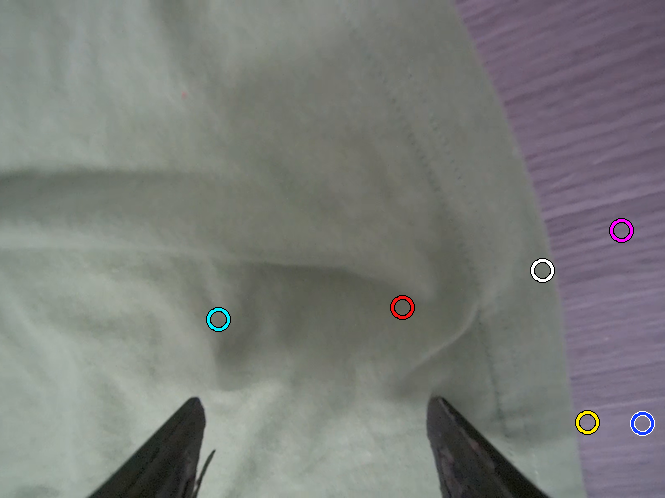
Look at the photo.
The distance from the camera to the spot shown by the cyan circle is 9.5 centimeters.
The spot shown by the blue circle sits 9.5 centimeters from the camera.
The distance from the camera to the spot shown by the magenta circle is 8.0 centimeters.
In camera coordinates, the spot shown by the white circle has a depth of 8.5 centimeters.
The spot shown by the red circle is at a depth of 9.1 centimeters.
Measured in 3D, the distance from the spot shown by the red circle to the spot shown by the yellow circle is 7.3 centimeters.
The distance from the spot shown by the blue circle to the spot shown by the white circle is 6.2 centimeters.
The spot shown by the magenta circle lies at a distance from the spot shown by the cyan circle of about 12.3 centimeters.
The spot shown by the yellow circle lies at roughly 9.6 centimeters from the camera.
